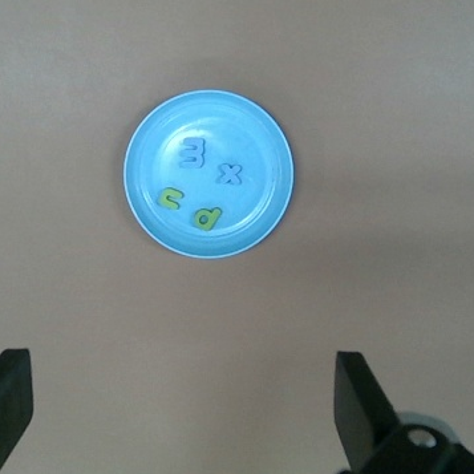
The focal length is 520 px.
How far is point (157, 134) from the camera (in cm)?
61.6
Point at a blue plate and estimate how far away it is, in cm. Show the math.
Position in the image: (209, 163)
Opposite edges: (124, 174), (292, 174)
Apparent size = 292 - 124 = 168 px
Real size ~ 20.0 cm
Distance = focal length * real size / apparent size = 520 * 20.0 / 168 = 61.9 cm
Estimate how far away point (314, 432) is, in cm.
68.0
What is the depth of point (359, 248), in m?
0.647
